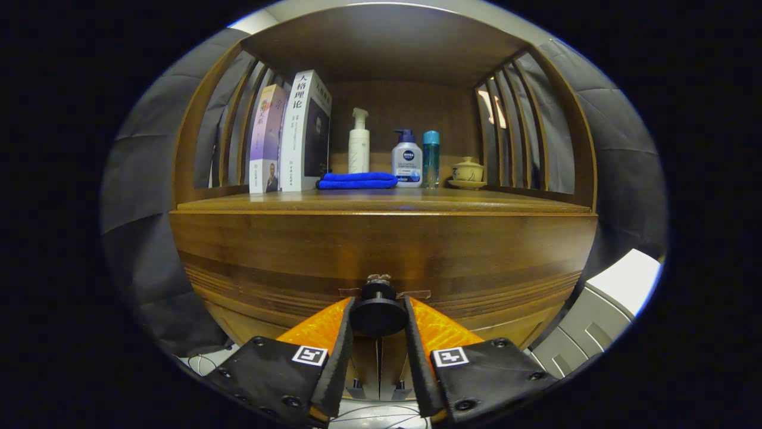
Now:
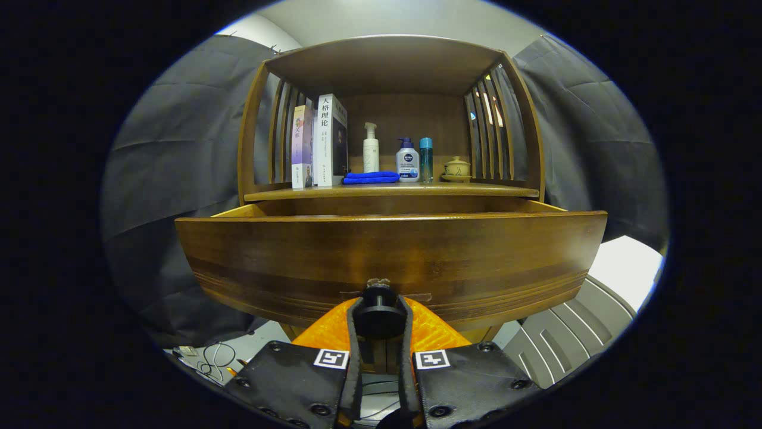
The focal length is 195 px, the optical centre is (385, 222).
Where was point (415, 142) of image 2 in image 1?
[418, 135]
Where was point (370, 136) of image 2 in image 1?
[359, 125]
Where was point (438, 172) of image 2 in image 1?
[444, 176]
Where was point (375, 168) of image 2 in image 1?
[363, 168]
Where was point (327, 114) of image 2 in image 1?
[303, 93]
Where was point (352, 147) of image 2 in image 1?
[334, 140]
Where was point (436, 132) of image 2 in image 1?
[440, 129]
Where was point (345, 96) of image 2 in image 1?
[331, 82]
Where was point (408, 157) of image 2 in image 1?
[408, 155]
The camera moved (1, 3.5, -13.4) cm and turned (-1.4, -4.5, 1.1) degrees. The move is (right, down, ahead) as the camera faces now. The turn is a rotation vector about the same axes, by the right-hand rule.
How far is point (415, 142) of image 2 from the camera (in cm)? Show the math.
Same point in image 1: (418, 135)
Lens distortion: too large to triangulate
Depth ~ 57.5 cm
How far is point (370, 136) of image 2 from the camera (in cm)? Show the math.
Same point in image 1: (359, 125)
Lens distortion: too large to triangulate
Depth ~ 49.1 cm
